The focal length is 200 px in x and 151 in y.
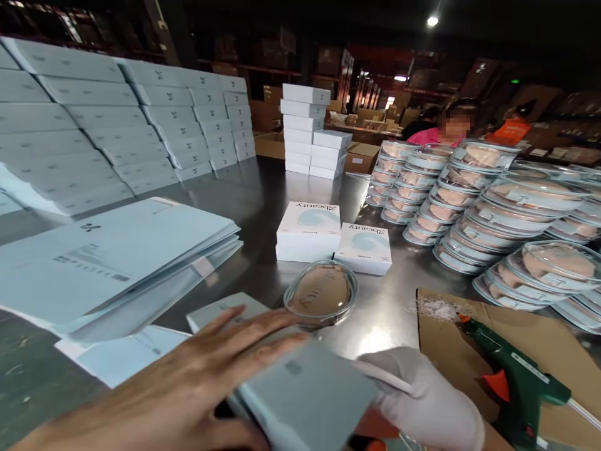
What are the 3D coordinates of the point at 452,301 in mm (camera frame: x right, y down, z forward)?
(345, 232, 393)

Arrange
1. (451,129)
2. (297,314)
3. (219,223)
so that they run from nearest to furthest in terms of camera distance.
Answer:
(297,314) < (219,223) < (451,129)

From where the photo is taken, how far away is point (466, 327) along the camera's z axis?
1.080 feet

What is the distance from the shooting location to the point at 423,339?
13.08 inches

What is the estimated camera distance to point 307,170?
109.7cm

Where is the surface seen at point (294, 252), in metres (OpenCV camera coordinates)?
(-0.011, 0.085, 0.480)

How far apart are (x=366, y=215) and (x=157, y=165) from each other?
84.3 centimetres

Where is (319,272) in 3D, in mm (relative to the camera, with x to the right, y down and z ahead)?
(42, 130, 417)

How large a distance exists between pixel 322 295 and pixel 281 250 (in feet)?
0.570

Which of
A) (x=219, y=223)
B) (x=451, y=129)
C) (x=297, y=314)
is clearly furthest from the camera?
(x=451, y=129)

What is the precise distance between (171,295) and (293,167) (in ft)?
3.074

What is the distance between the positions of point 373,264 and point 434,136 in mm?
1239

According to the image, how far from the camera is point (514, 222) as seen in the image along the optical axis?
0.343 m

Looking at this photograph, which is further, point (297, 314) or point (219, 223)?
point (219, 223)

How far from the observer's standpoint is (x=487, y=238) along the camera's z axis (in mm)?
388

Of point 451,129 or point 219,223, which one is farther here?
point 451,129

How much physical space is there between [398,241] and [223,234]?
594 mm

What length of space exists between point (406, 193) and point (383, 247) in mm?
278

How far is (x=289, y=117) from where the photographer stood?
0.909 metres

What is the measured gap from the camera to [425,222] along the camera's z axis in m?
0.531

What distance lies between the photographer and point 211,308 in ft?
0.880

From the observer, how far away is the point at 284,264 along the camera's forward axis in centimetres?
52.9
